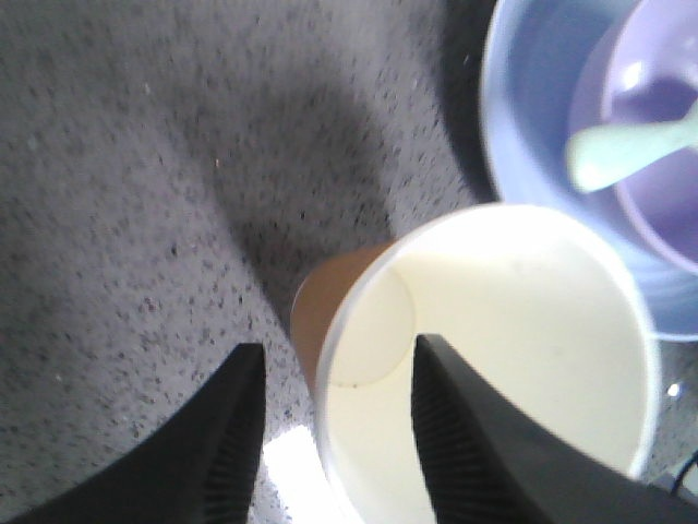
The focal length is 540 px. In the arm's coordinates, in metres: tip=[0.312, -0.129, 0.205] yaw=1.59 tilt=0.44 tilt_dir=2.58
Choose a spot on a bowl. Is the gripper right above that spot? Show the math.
Bowl: at (541, 40)
Where the gripper would land: (337, 367)
Error right in the image ≈ 0.120 m
Error up in the image ≈ 0.115 m
Image right, in the arm's axes = (cos(yaw), sin(yaw)) = (cos(1.59), sin(1.59)) = (-0.019, 1.000)
Image up, in the arm's axes = (-sin(yaw), cos(yaw)) = (-1.000, -0.019)
Move = error right × image right + error up × image up = 0.120 × (-0.019, 1.000) + 0.115 × (-1.000, -0.019) = (-0.117, 0.118) m
Target = tip + move = (0.312, -0.129) + (-0.117, 0.118) = (0.195, -0.011) m
Length of the move = √((-0.117)² + 0.118²) = 0.166 m
Lined up (within 0.02 m)? 0.166 ≥ 0.02, so no
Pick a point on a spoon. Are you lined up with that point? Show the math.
Spoon: at (604, 153)
Where the gripper would land: (337, 367)
Error right in the image ≈ 0.104 m
Error up in the image ≈ 0.057 m
Image right, in the arm's axes = (cos(yaw), sin(yaw)) = (cos(1.59), sin(1.59)) = (-0.019, 1.000)
Image up, in the arm's axes = (-sin(yaw), cos(yaw)) = (-1.000, -0.019)
Move = error right × image right + error up × image up = 0.104 × (-0.019, 1.000) + 0.057 × (-1.000, -0.019) = (-0.059, 0.103) m
Target = tip + move = (0.312, -0.129) + (-0.059, 0.103) = (0.253, -0.026) m
Length of the move = √((-0.059)² + 0.103²) = 0.119 m
Lined up (within 0.02 m)? 0.119 ≥ 0.02, so no
